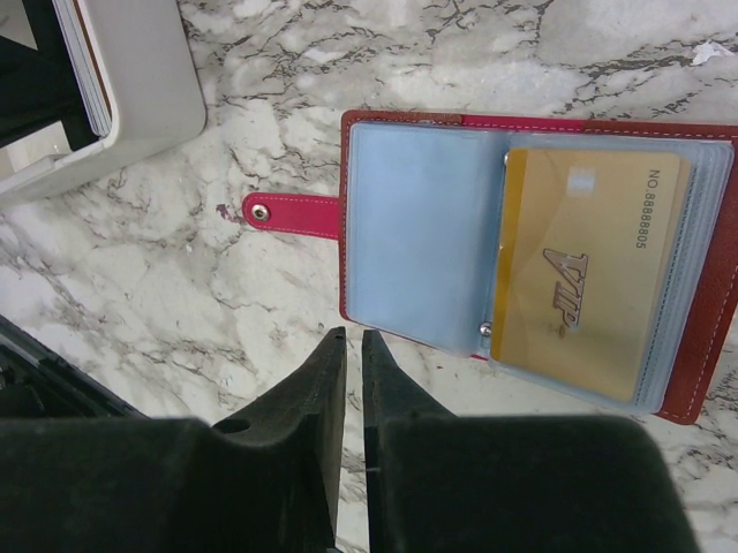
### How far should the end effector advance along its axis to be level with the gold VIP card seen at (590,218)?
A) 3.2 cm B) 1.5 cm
A

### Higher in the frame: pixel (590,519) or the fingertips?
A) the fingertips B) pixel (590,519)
A

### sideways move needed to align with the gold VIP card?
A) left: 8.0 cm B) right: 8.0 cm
B

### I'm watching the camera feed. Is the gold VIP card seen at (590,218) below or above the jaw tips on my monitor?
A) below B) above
B

